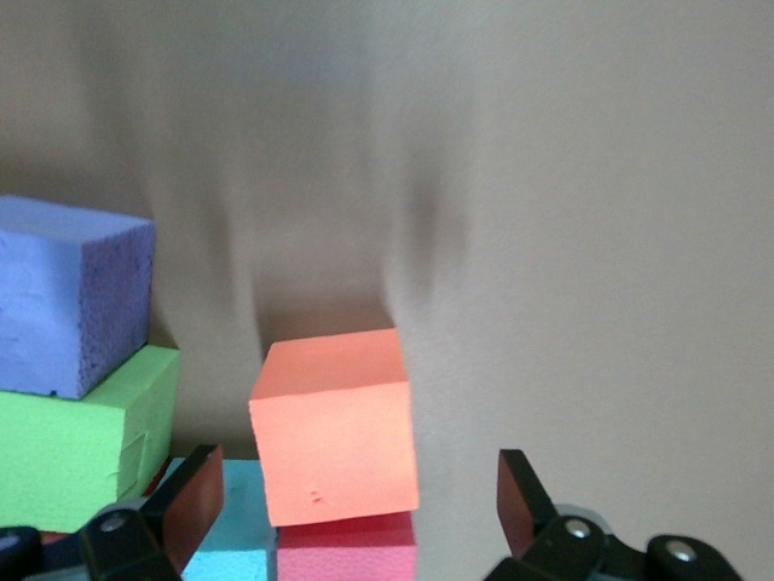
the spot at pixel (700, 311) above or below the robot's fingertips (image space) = above
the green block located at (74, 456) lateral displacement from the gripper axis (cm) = left 11
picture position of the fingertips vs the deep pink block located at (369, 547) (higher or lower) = higher
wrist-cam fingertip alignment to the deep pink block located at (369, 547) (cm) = right 0; down 4
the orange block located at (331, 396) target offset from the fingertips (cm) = left 1; up 3; back 0
